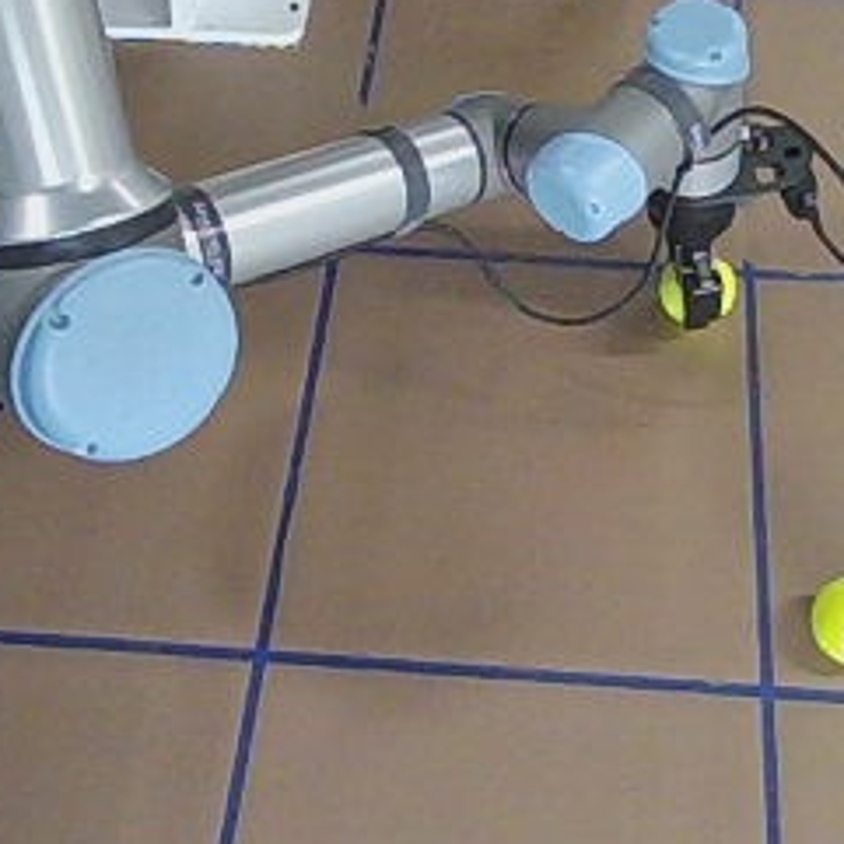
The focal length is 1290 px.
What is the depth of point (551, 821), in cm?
95.4
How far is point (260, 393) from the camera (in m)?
1.157
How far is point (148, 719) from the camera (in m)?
0.998
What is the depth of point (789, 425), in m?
1.141
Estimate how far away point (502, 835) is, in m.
0.949
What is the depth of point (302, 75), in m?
1.390
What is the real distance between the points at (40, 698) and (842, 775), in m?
0.617
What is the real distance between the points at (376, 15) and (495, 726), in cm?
79.8
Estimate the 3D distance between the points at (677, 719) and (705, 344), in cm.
34.7
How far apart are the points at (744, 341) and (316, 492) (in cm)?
41.2
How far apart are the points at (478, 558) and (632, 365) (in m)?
0.234
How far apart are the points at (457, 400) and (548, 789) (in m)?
0.344
